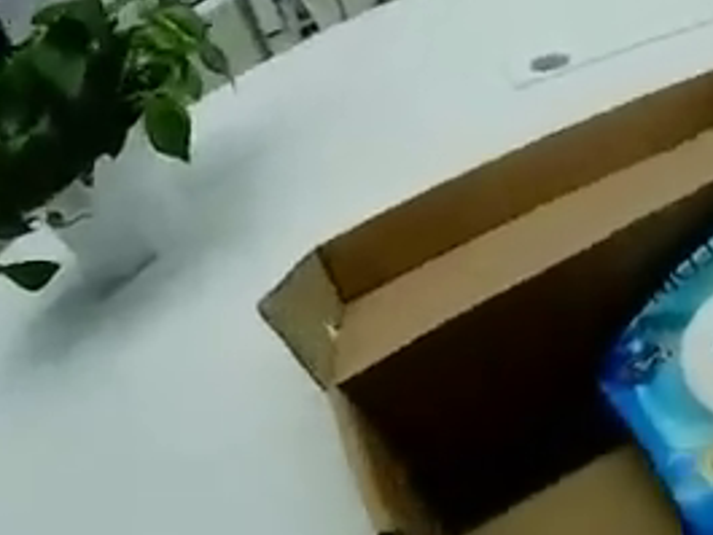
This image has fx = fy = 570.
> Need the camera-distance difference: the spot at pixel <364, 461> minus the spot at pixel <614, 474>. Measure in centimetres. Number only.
-3.7
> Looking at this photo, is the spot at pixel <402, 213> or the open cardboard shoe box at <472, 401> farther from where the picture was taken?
spot at pixel <402, 213>
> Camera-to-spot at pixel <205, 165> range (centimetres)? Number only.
72.9
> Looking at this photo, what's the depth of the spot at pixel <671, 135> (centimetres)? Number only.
32.9
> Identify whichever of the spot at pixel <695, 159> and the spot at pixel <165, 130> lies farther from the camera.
spot at pixel <165, 130>
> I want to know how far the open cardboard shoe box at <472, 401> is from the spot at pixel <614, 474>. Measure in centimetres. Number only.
7.0
